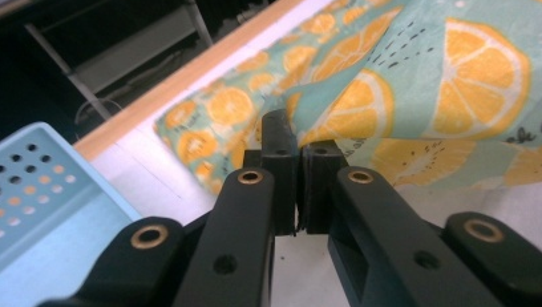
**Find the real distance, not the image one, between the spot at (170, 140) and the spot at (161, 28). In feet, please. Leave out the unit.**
5.1

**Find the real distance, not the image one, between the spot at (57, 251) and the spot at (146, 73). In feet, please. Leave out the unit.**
6.3

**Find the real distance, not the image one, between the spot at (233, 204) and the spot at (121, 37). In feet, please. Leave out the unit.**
5.7

